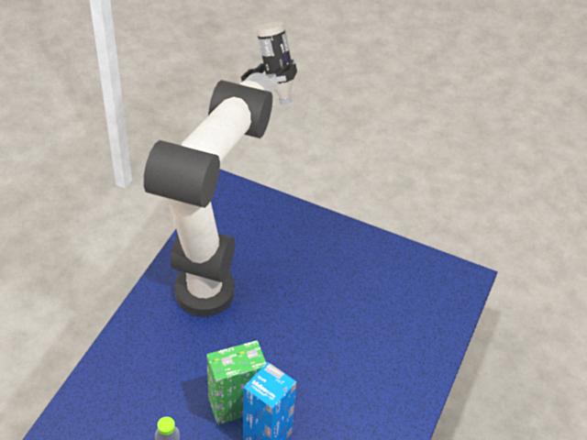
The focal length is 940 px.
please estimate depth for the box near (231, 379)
5.8 ft
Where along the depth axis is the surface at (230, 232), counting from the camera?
7.2 ft
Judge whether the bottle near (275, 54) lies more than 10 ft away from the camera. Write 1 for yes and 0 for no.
0
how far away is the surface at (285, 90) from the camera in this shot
7.3 ft
